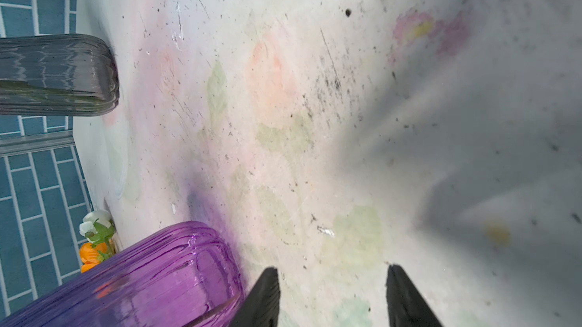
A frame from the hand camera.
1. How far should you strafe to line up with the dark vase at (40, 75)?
Around 35.3 centimeters to the left.
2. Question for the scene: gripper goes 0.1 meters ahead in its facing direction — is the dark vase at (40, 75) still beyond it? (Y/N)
Y.
